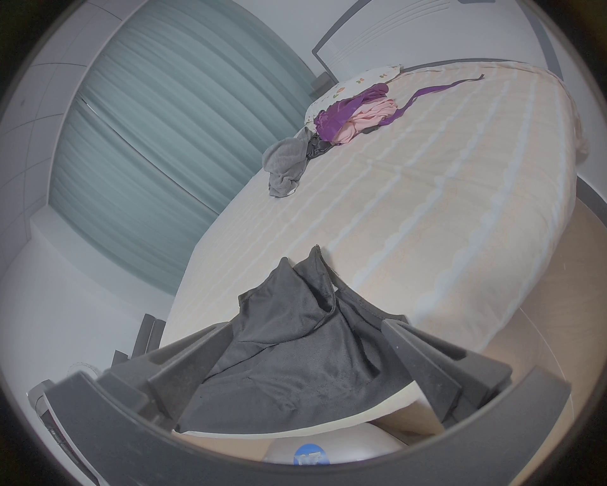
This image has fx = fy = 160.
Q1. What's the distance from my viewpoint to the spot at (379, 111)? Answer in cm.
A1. 34.4 cm

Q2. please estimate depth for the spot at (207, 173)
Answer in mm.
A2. 1411 mm

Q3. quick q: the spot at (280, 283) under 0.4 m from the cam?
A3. Yep

